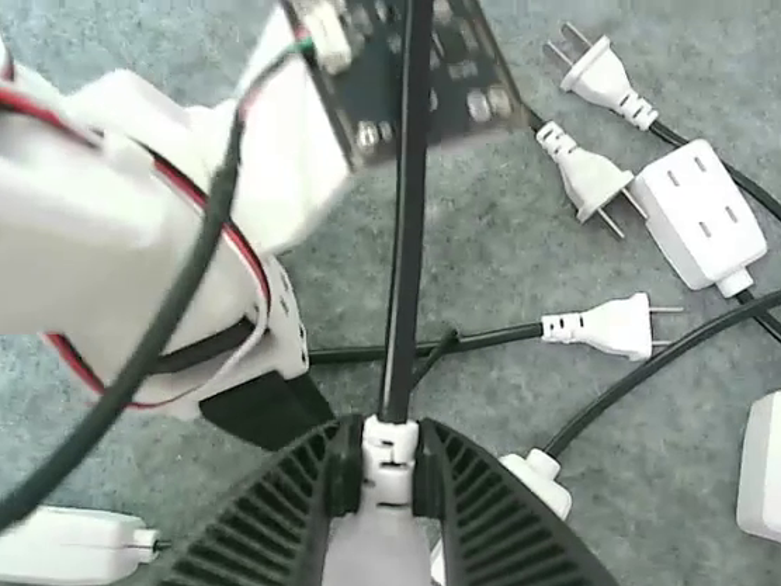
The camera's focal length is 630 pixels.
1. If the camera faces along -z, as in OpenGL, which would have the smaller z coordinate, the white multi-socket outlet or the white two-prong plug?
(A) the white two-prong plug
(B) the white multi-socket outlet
B
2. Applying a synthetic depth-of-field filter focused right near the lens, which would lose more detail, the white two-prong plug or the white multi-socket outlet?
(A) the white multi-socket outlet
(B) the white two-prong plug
A
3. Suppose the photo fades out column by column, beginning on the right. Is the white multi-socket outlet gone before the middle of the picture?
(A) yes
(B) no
A
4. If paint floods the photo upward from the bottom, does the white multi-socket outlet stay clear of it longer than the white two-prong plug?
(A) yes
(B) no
A
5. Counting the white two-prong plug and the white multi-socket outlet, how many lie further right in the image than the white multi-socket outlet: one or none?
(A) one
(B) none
B
